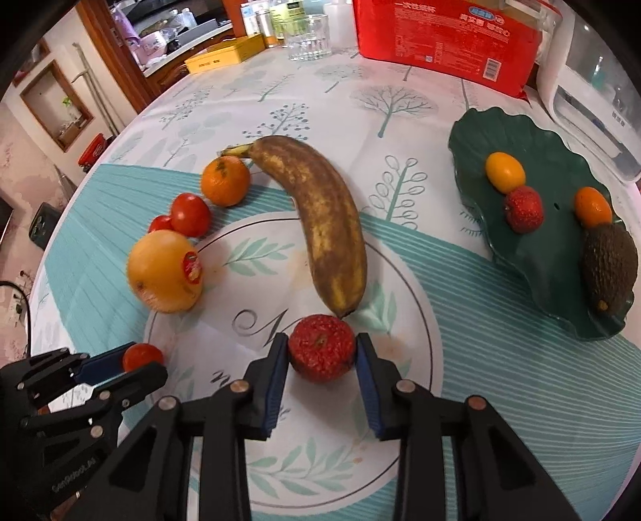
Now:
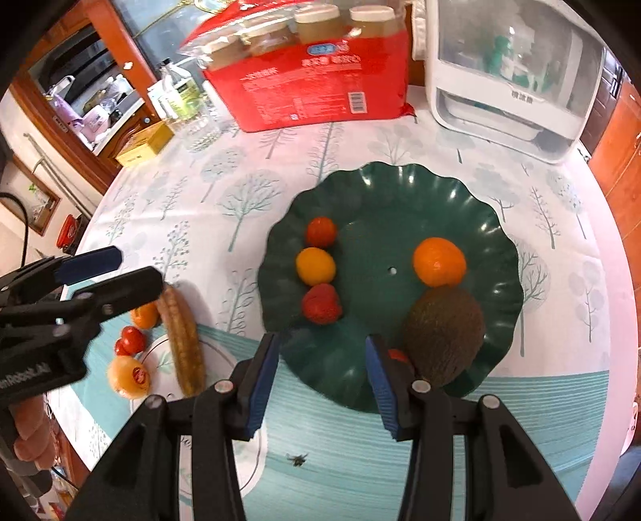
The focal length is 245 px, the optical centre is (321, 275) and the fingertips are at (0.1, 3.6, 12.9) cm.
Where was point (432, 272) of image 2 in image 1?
[594, 214]
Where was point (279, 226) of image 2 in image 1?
[459, 125]
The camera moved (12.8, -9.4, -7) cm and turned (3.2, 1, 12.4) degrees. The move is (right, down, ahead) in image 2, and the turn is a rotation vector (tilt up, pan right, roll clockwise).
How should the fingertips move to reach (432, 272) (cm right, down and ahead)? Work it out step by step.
Match in image 1: (594, 214)
Lens distortion: too large to triangulate
Estimated depth ≈ 17.5 cm
Right of the camera ≈ 8.5 cm
Down from the camera ≈ -0.2 cm
From the fingertips = (right, down, depth) - fingertips = (8.5, -0.2, 17.5) - (0.1, 3.6, 12.9) = (8.4, -3.8, 4.6) cm
Between the fingers? no
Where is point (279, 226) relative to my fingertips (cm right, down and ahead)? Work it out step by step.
Match in image 1: (459, 125)
Lens distortion: too large to triangulate
Estimated depth ≈ 23.5 cm
Right of the camera ≈ -4.2 cm
Down from the camera ≈ -4.8 cm
From the fingertips = (right, down, depth) - fingertips = (-4.2, -4.8, 23.5) - (0.1, 3.6, 12.9) = (-4.3, -8.4, 10.6) cm
Between the fingers? no
